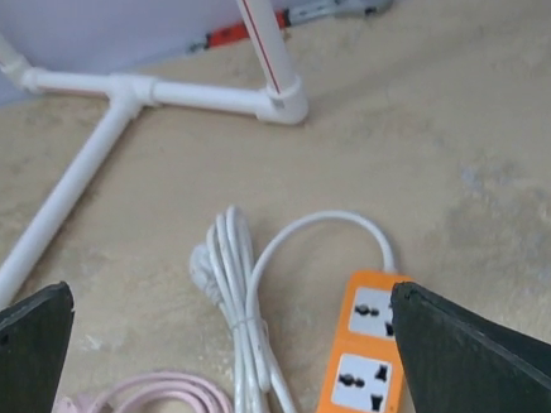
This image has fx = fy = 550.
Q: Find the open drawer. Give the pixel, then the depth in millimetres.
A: Open drawer not visible
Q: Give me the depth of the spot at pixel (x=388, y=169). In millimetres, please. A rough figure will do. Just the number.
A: 484
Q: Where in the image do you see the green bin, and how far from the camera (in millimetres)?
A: Not in this picture
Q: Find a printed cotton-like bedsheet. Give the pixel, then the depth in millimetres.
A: Printed cotton-like bedsheet not found
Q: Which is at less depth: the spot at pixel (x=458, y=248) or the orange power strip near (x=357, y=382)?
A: orange power strip near (x=357, y=382)
